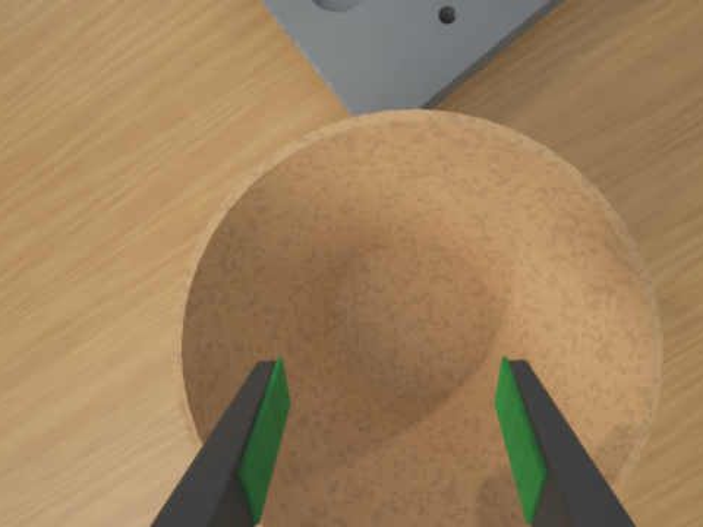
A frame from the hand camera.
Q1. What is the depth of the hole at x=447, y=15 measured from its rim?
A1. About 13 mm

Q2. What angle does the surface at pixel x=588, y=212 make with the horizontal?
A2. About 72 degrees

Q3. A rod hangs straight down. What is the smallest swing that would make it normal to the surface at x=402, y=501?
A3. About 63 degrees

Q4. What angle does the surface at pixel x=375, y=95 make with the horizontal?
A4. About 0 degrees

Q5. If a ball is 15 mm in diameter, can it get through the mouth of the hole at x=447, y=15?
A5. No

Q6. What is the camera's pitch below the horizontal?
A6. About 80 degrees

